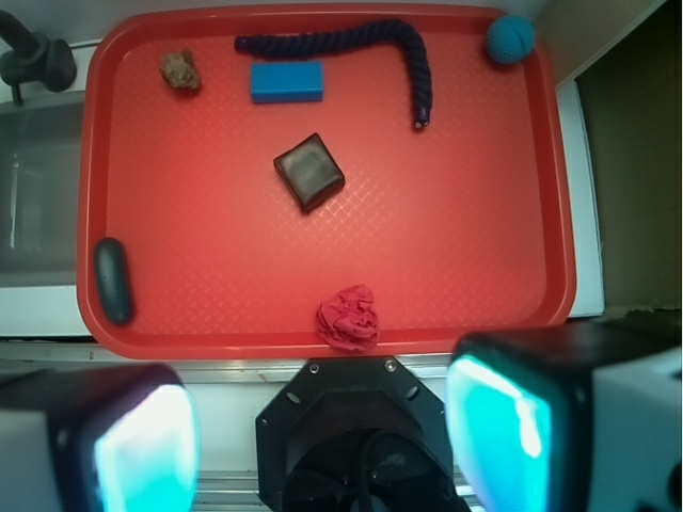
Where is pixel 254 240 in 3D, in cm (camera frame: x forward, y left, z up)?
(28.2, 5.6, 1.7)

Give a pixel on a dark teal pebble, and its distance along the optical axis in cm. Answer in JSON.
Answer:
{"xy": [112, 278], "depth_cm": 26.3}

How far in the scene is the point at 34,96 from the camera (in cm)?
28.9

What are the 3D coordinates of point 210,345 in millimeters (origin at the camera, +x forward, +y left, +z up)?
(266, 86, -64)

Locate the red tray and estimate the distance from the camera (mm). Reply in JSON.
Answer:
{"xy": [448, 235], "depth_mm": 288}

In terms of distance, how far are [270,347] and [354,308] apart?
72 mm

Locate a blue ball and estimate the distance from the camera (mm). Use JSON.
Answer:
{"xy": [510, 38], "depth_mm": 273}

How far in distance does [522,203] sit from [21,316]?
0.431 meters

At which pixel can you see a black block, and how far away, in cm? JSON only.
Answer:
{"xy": [310, 170], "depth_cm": 26.4}

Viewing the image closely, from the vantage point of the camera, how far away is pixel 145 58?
0.293m

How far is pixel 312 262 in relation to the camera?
0.282m

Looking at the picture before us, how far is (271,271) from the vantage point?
28.0 cm

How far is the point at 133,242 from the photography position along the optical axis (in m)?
0.279

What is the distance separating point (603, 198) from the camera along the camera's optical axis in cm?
29.3

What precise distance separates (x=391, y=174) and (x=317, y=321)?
13.4cm

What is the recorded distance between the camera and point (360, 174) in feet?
0.950

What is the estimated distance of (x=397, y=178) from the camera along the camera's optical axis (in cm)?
29.0

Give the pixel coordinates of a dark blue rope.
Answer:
(352, 43)

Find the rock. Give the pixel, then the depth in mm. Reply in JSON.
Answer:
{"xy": [180, 69], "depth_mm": 271}

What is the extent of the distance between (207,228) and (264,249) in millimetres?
48
